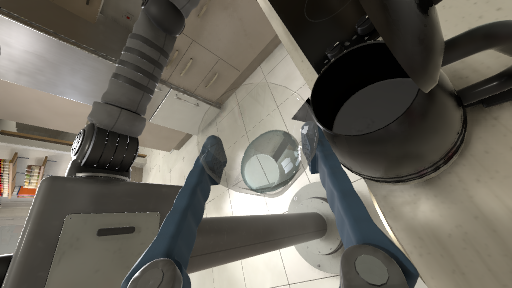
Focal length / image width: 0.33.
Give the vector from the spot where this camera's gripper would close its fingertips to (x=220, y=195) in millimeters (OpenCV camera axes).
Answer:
(-398, 568, 1879)

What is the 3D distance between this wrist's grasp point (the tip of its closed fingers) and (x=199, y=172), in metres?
0.067

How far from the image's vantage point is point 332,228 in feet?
3.487

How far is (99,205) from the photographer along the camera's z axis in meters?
0.365

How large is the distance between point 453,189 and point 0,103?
3000mm

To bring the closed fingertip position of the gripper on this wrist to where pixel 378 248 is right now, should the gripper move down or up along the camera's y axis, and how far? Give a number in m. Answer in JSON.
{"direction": "down", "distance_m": 0.037}

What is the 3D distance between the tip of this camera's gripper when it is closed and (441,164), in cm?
23.3

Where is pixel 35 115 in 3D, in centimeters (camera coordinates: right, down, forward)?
(-222.1, -28.7, 187.6)

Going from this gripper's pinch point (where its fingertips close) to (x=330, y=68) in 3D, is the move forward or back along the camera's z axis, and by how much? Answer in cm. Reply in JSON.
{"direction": "forward", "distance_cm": 6.0}

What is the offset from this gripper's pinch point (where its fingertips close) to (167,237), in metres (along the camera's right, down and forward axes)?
(-0.047, 0.043, -0.090)

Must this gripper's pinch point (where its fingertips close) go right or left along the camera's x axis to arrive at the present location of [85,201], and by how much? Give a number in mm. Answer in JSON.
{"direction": "left", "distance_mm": 328}

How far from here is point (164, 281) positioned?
6.7 centimetres

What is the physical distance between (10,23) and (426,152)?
2232mm

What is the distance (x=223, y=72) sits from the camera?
2.006 meters

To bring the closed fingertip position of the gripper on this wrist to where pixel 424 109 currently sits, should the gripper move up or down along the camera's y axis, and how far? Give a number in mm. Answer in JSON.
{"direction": "up", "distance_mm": 32}

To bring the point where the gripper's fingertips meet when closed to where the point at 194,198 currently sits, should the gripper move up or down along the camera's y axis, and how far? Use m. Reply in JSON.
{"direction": "down", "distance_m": 0.032}

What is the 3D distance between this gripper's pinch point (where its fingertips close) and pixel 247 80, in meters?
2.166

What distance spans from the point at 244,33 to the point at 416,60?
190.0cm

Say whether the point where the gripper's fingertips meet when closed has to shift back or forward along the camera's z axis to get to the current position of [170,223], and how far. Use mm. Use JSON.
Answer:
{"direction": "back", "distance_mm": 82}

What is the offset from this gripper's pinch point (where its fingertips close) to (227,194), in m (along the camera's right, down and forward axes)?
(-0.309, 0.536, 1.801)
